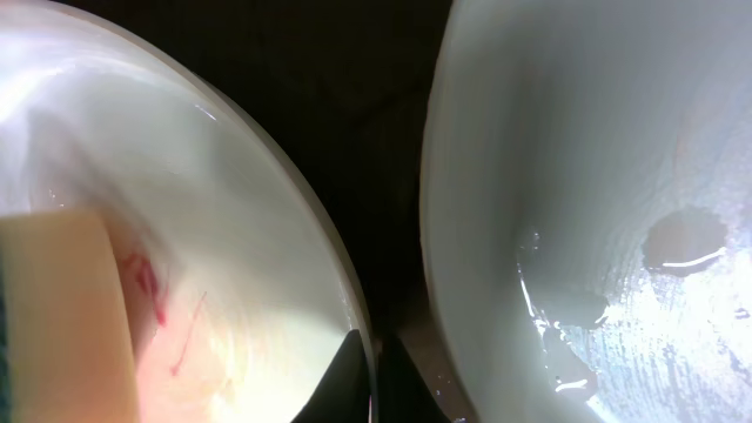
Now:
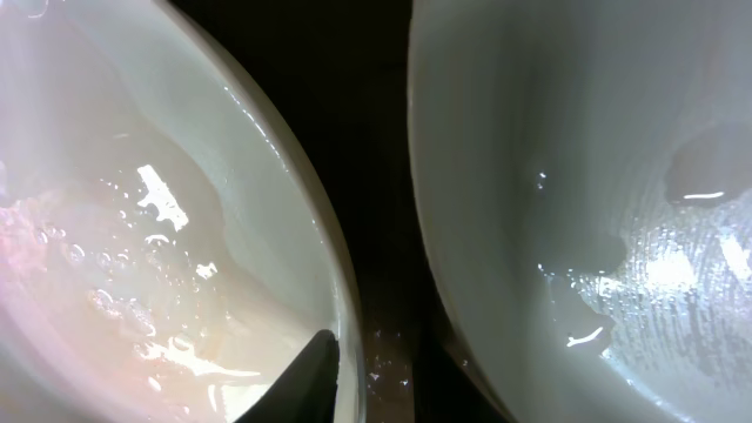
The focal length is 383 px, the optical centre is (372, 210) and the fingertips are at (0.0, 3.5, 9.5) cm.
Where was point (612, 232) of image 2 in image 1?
[598, 291]
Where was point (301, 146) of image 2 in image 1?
[315, 193]
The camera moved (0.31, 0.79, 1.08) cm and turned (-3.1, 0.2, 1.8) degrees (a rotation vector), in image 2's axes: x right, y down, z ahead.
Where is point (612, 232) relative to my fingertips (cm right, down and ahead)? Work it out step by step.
Match in image 1: (598, 291)
Lens distortion: small, but there's too little parallax to triangulate reliably
Estimated depth ≈ 7.6 cm
Right of the camera = (x − centre x) × depth ÷ focal length = (612 − 372) × 7.6 ÷ 383 = 4.8 cm
Down from the camera = (y − centre y) × depth ÷ focal length = (232 − 210) × 7.6 ÷ 383 = 0.4 cm
Offset = (right, down, depth) − fingertips = (4.8, 0.4, 7.6) − (0.0, 3.5, 9.5) = (4.8, -3.1, -1.9) cm
Between the fingers? no
